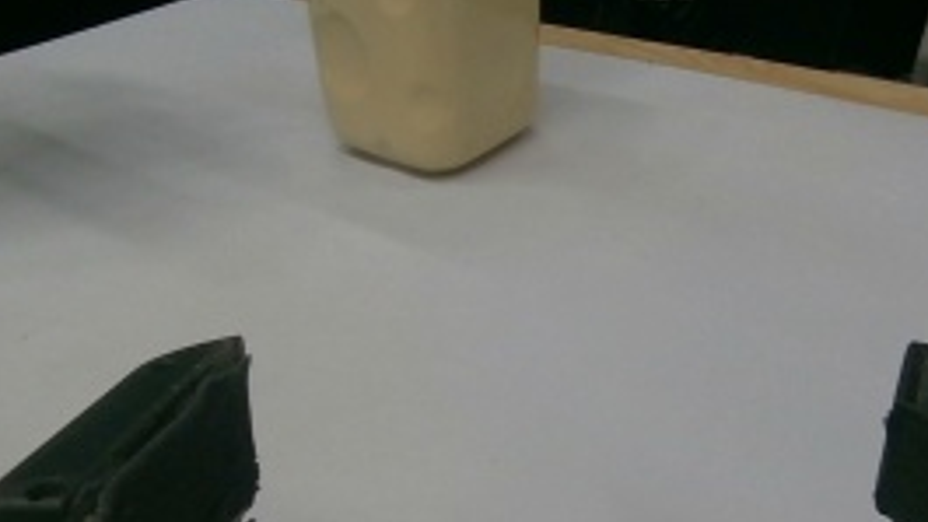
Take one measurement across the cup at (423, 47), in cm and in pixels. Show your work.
True size ~ 9.8 cm
Edge pixels: (316, 47), (537, 47)
Apparent size = 537 - 316 = 221 px
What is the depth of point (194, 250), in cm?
30.6
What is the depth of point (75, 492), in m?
0.061
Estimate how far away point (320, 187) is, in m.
0.343
